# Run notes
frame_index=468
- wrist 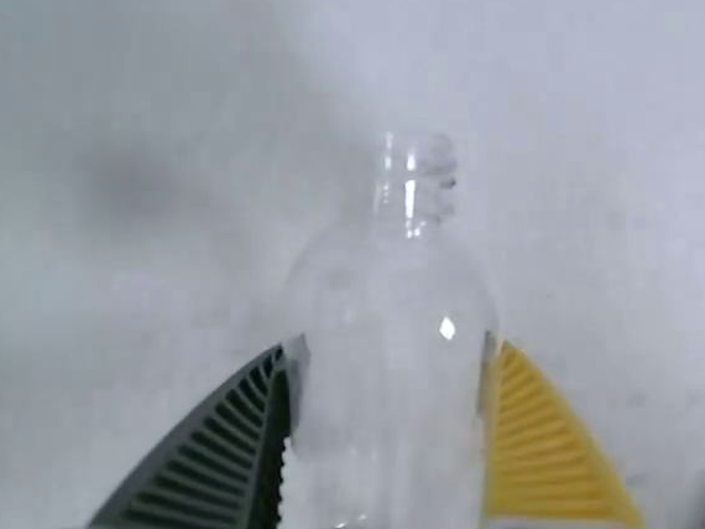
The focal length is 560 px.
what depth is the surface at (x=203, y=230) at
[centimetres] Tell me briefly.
17.4 cm or so.
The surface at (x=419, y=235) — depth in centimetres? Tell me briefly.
Around 17.1 cm.
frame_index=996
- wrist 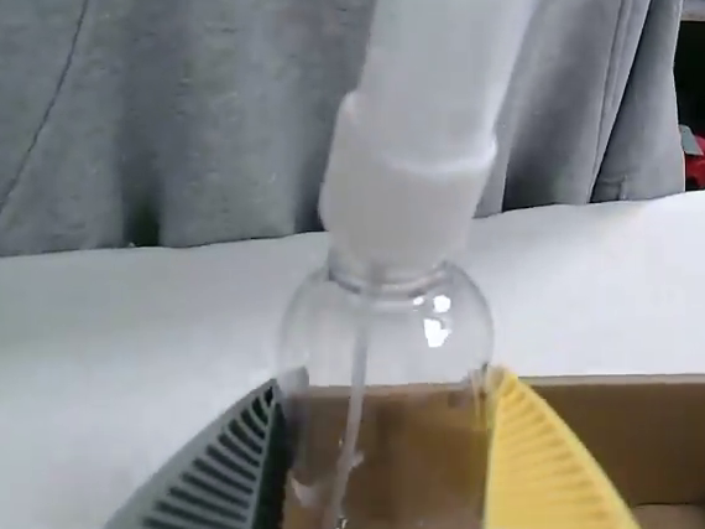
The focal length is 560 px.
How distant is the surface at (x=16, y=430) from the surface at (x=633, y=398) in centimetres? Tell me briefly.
My estimate is 20.8 cm.
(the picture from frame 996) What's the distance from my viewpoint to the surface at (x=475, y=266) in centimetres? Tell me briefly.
I'd estimate 30.9 cm.
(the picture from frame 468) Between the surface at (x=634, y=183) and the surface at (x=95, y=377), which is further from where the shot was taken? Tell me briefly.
The surface at (x=634, y=183) is the farther one.
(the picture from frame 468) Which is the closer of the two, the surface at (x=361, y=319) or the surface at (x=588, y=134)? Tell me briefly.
That would be the surface at (x=361, y=319).
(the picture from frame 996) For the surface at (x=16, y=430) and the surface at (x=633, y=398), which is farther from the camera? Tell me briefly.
The surface at (x=16, y=430) lies farther out.
